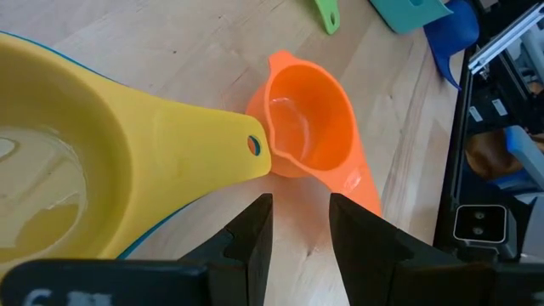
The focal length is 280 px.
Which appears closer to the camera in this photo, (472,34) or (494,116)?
(472,34)

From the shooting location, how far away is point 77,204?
0.116 metres

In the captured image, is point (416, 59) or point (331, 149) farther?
point (416, 59)

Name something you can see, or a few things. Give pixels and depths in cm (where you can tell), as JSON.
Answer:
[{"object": "orange cup", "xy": [310, 127], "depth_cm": 20.4}, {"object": "yellow cup", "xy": [103, 161]}]

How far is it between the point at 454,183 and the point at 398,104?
0.126 metres

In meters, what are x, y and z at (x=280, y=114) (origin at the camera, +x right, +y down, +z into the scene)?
(0.005, -0.030, 0.197)

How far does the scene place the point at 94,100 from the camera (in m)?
0.084

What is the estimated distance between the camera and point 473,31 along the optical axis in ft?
1.250

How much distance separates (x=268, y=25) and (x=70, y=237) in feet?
0.619

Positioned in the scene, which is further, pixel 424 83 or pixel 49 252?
pixel 424 83

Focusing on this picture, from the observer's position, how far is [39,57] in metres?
0.076

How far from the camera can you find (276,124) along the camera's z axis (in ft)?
0.637

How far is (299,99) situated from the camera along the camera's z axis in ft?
0.644

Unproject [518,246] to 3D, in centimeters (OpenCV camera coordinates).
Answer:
(23.1, 8.5, 25.8)

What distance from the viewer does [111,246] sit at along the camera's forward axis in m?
0.079

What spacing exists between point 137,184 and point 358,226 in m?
0.067

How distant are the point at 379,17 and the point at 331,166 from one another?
254 mm

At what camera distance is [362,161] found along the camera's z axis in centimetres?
18.2
